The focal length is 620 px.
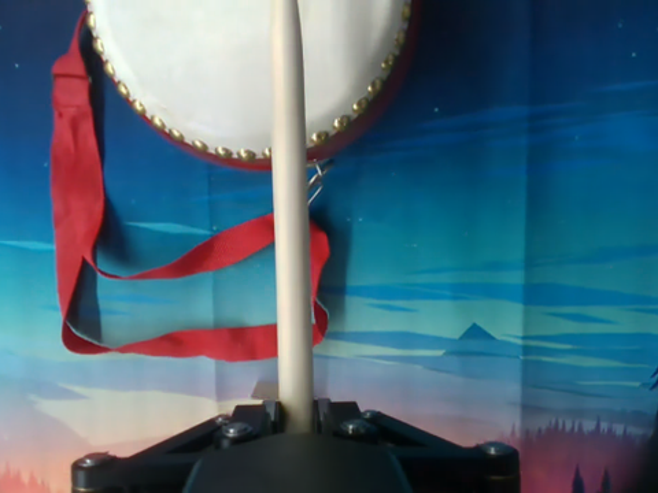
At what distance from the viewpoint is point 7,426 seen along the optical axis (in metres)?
0.461

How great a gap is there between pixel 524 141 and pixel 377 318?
0.155 m

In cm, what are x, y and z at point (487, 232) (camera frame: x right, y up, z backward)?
(10.8, 1.0, -42.7)

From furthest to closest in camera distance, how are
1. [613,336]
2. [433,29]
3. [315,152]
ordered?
[613,336], [433,29], [315,152]

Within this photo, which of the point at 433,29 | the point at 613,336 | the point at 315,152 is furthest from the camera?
the point at 613,336

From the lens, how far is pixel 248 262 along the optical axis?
43.4 centimetres

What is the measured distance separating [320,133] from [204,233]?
151 millimetres

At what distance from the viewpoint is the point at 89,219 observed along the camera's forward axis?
0.426 meters

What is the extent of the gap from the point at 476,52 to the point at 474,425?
26.0 centimetres

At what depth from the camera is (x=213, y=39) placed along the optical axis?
300 mm

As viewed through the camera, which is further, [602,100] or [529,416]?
[529,416]

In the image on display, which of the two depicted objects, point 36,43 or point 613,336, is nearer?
point 36,43

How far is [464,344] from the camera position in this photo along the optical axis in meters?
0.443

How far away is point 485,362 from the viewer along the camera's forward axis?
17.51 inches

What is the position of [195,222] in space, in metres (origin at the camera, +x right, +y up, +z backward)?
(-0.094, 0.017, -0.430)

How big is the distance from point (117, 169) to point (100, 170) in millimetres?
11

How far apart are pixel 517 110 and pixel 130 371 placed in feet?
1.072

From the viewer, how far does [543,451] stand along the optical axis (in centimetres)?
45.7

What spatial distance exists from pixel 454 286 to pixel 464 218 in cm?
4.8

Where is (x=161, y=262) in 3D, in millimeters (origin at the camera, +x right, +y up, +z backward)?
(-119, -11, -436)

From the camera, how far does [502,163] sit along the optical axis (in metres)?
0.419

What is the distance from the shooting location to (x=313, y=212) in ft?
1.401

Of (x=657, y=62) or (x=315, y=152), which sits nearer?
(x=315, y=152)
